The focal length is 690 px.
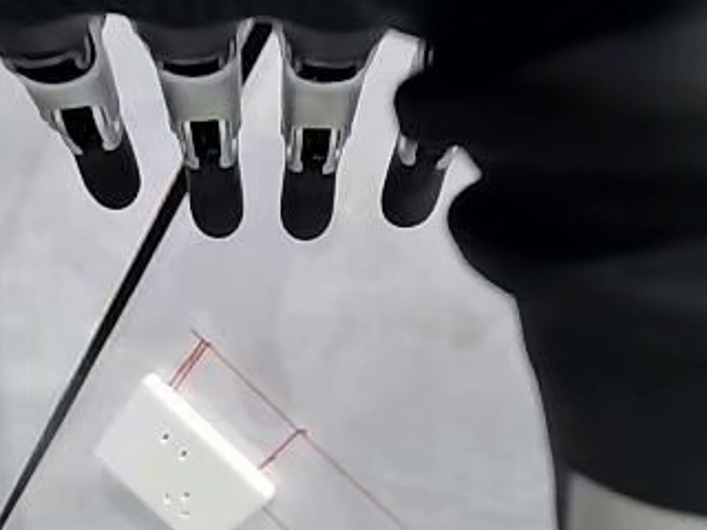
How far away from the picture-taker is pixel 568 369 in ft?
0.217

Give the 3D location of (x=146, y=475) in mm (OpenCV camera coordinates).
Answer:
(-122, 124, 387)

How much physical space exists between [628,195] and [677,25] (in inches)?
0.47

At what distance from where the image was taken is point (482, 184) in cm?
6.7

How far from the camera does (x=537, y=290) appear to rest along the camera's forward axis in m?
0.063

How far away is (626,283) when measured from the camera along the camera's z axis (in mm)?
58

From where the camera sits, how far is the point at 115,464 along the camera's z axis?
39.6 centimetres

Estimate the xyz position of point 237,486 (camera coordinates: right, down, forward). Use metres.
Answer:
(-0.062, 0.120, 0.357)

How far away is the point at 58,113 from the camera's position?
0.124 metres

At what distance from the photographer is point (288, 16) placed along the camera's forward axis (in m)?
0.077

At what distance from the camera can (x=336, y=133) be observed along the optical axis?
0.469 ft

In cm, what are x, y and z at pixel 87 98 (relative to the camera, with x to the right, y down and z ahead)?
(-4.7, -2.9, 12.1)

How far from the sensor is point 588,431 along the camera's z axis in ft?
0.220
